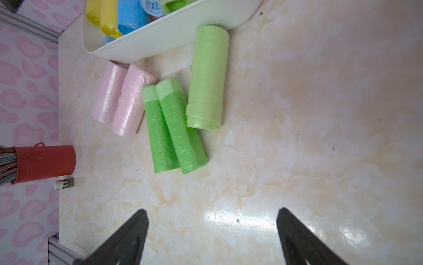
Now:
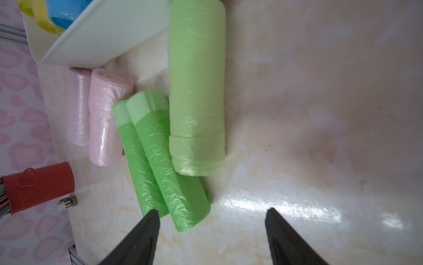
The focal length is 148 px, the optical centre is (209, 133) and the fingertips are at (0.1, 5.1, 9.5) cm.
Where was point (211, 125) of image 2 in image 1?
[216, 98]
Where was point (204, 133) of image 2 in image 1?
[211, 102]
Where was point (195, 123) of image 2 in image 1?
[206, 95]
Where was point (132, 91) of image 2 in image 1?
[157, 81]
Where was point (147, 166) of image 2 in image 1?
[164, 131]
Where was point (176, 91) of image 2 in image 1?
[196, 75]
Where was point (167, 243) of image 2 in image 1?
[166, 203]
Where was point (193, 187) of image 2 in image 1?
[197, 144]
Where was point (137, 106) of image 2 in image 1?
[164, 88]
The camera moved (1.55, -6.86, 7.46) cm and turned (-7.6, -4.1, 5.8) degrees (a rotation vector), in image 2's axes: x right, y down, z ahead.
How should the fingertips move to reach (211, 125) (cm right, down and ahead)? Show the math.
Match in image 1: (216, 98)
Lens distortion: small, but non-square pixels can throw off triangulation
Depth by eye ≈ 12.9 cm
Right of the camera = (x - centre x) · depth / focal length = (211 - 209) · 12.9 / 148 = 0.2 cm
Down from the camera = (y - centre y) · depth / focal length = (125 - 133) · 12.9 / 148 = -0.7 cm
Offset = (right, down, depth) - fingertips = (0.2, -0.7, 12.9) - (0.1, 5.1, 9.5) = (0.1, -5.8, 3.4) cm
Between the fingers? no
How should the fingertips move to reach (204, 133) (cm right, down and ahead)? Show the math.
Match in image 1: (211, 102)
Lens distortion: small
With the camera's turn undone = (211, 102) rotated by (7.6, 4.1, -5.8) degrees = (218, 80)
Disparity in y = 80 - 133 = -53 px
Pixels from centre = 80 - 133 = -53 px
Depth = (focal length · move down - pixels from centre · move ahead) / disparity = (148 · (-6.86) - (-53) · 7.46) / (-53) = (-1015.28 - (-395.38)) / (-53) = -619.9 / (-53) = 11.7 cm
Right of the camera = (x - centre x) · depth / focal length = (204 - 209) · 11.7 / 148 = -0.4 cm
Down from the camera = (y - centre y) · depth / focal length = (133 - 133) · 11.7 / 148 = 0.0 cm
Offset = (right, down, depth) - fingertips = (-0.4, 0.0, 11.7) - (0.1, 5.1, 9.5) = (-0.5, -5.1, 2.2) cm
Between the fingers? no
